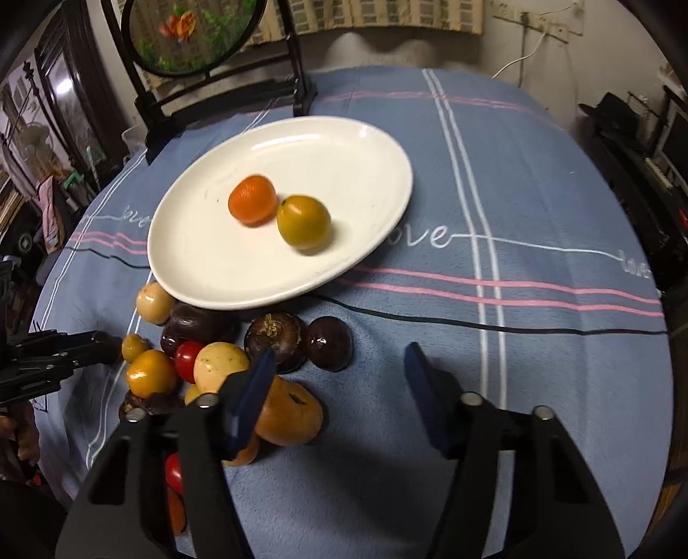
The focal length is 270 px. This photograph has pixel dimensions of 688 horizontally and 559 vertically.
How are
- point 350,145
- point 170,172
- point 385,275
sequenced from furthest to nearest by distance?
point 170,172 → point 350,145 → point 385,275

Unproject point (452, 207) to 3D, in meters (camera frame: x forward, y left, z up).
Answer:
(0.205, -0.094, 0.062)

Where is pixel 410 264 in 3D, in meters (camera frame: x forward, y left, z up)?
(0.186, -0.050, 0.012)

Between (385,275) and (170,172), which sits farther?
(170,172)

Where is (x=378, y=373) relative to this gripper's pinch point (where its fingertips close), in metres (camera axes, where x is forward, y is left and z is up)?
(0.020, -0.021, -0.019)

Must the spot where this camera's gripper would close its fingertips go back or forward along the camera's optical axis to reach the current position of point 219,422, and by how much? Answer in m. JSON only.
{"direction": "back", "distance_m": 0.063}

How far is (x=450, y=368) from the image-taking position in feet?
0.467

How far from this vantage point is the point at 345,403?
14.4 centimetres

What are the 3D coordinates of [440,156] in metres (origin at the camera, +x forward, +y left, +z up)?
(0.241, -0.104, 0.130)

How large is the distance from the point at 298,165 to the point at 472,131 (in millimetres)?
216

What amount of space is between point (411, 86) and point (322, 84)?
189 millimetres

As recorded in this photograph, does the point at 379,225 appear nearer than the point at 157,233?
Yes

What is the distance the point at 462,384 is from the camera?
136 mm

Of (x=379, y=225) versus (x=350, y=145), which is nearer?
(x=379, y=225)

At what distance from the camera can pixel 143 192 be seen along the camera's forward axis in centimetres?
32.7

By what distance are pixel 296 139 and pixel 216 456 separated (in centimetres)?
31.7

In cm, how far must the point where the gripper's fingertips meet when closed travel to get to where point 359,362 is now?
3.1

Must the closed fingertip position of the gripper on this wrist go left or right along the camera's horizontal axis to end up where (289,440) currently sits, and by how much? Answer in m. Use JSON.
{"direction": "left", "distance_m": 0.028}

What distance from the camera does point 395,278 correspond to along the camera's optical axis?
7.19 inches

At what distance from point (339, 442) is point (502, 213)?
0.214 meters

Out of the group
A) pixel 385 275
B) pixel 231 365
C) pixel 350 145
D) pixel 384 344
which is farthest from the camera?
pixel 350 145

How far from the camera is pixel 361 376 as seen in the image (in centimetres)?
15.0

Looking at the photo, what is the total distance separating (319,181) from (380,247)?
0.100 m

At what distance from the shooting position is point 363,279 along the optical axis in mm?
187

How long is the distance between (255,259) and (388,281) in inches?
4.23

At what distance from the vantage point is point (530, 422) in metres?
0.058

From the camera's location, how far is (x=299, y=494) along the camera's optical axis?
0.114 m
